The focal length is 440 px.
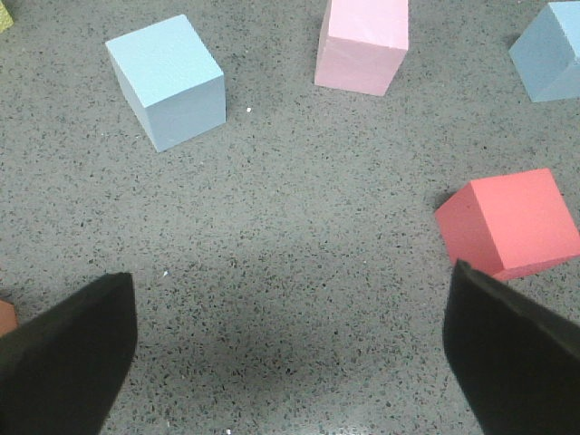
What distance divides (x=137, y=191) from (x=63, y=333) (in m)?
0.269

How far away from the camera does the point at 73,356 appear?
7.6 centimetres

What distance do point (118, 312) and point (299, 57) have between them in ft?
1.124

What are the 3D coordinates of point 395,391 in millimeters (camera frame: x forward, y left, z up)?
(296, -69, -128)

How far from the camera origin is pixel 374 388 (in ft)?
0.968

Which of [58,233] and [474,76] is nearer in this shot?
[58,233]

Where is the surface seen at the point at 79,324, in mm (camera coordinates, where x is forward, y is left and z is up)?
(77, 37, -22)

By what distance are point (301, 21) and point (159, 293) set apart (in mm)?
272

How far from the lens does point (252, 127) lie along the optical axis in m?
0.363

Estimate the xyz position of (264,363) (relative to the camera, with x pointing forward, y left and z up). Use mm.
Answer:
(293, 17, -109)

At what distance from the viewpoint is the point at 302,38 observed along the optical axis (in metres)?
0.406

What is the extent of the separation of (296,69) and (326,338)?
0.745ft

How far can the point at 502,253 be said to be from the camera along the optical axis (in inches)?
10.99

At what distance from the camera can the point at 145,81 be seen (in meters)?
0.296

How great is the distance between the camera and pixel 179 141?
0.348 metres

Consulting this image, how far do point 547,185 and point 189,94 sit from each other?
0.250 metres

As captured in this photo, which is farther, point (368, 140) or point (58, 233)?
point (368, 140)

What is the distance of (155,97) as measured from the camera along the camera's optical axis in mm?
292

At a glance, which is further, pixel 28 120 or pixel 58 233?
pixel 28 120

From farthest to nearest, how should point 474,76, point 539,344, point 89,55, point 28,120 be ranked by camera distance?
point 474,76 → point 89,55 → point 28,120 → point 539,344

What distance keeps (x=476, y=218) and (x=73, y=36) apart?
0.349 metres

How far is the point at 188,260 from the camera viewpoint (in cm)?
31.4

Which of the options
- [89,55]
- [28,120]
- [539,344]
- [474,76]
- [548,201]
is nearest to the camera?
[539,344]
